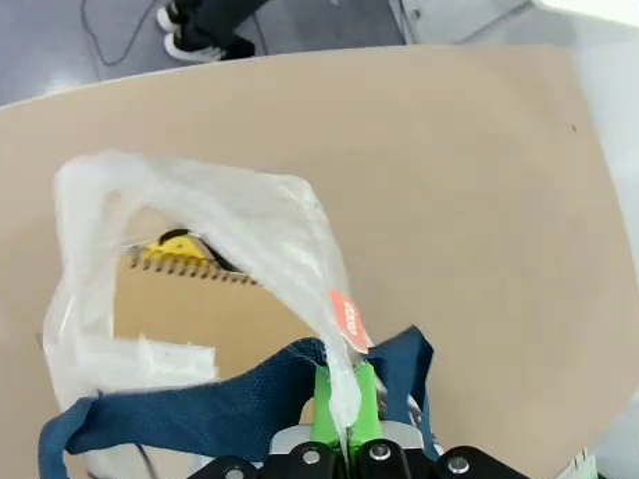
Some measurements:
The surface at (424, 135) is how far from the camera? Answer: That's 54.9 cm.
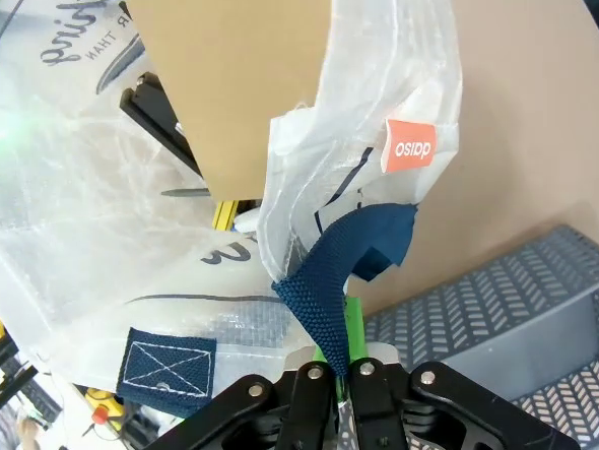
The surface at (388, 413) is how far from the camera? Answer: That's 7.9 cm.
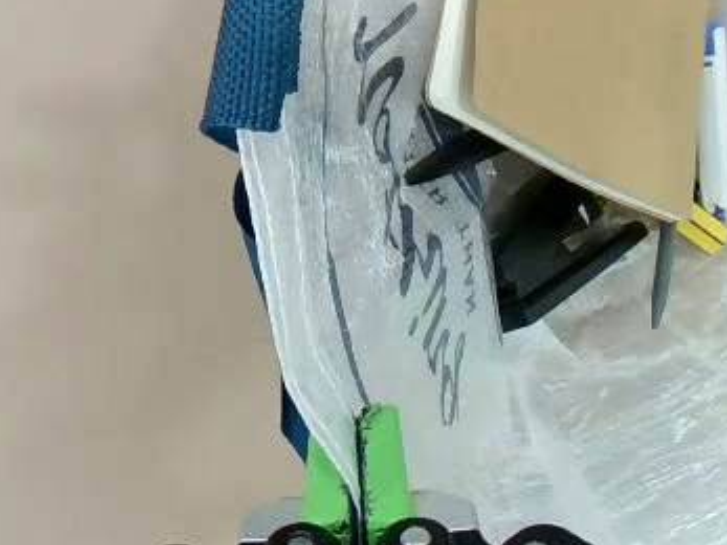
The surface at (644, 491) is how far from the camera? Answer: That's 22.7 cm.
